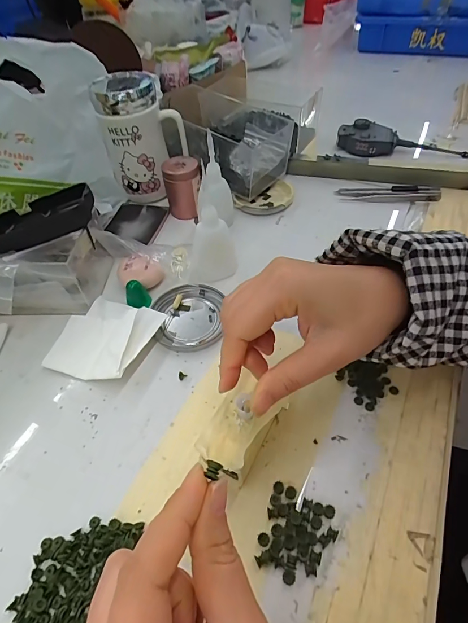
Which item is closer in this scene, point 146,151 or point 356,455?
point 356,455

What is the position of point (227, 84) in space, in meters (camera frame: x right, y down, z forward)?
(-0.012, -0.405, 0.627)

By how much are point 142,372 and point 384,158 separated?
1.584 ft

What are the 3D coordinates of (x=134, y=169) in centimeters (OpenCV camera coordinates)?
(-12.7, -18.1, 44.8)

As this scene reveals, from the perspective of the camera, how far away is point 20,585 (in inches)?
8.54

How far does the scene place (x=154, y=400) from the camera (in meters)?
0.296

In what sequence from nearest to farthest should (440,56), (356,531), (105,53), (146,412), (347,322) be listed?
(347,322) → (356,531) → (146,412) → (105,53) → (440,56)

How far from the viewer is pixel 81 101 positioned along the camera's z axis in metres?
0.442

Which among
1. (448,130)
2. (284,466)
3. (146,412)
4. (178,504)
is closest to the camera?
(178,504)

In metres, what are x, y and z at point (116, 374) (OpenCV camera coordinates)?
(-0.096, 0.052, 0.288)

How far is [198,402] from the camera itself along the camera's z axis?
11.58 inches

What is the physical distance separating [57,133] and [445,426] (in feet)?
1.751

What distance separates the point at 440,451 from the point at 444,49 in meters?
0.988

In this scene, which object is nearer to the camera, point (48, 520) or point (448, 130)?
point (48, 520)

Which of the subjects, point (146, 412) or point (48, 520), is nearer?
point (48, 520)

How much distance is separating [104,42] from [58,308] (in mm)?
396

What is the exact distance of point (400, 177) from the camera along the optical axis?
1.580ft

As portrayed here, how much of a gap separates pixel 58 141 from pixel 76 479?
0.414 m

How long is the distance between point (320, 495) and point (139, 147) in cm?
41.5

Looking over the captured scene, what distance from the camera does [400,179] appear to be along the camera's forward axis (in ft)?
1.588

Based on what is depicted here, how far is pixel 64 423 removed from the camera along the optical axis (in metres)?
0.287

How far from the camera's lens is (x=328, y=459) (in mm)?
259

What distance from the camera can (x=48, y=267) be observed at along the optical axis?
12.36 inches
